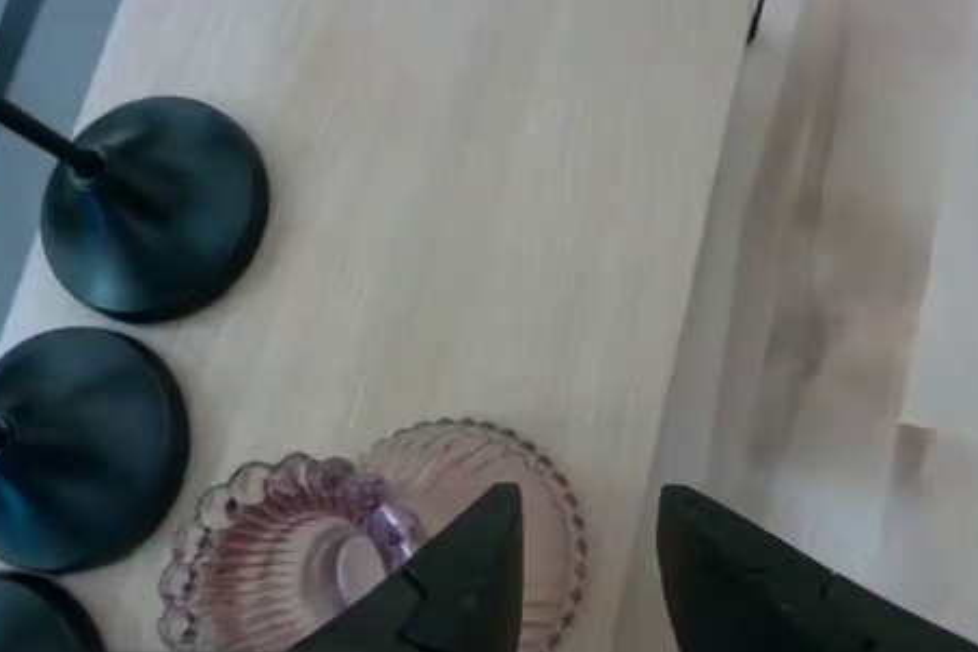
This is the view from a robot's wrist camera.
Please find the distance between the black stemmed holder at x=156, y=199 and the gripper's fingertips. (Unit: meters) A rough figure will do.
I estimate 0.16 m.
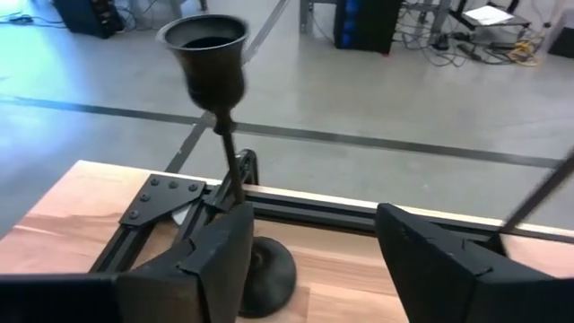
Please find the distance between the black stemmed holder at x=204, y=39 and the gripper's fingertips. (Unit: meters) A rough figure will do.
I estimate 0.09 m.
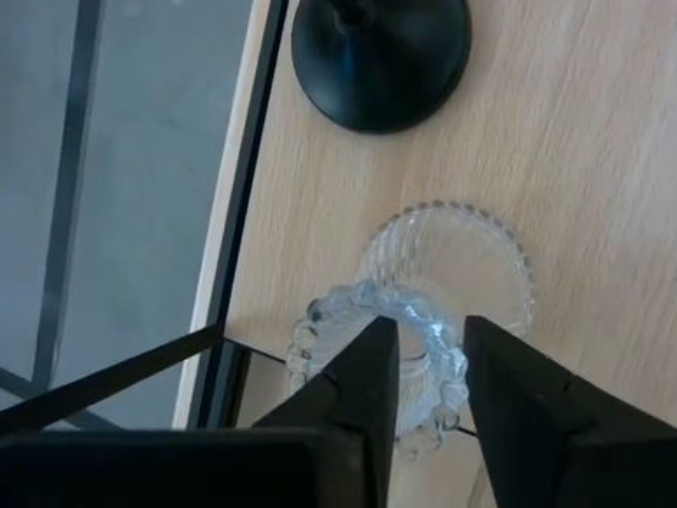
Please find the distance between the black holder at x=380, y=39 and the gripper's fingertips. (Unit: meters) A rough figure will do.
I estimate 0.11 m.
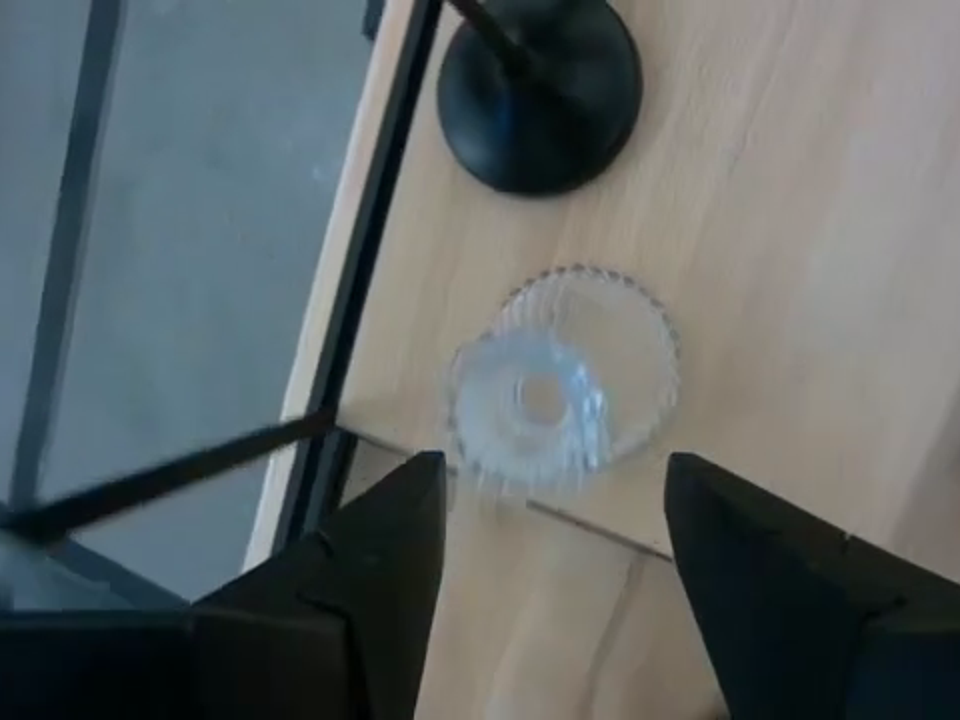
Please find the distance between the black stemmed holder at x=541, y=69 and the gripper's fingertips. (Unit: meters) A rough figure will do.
I estimate 0.14 m.
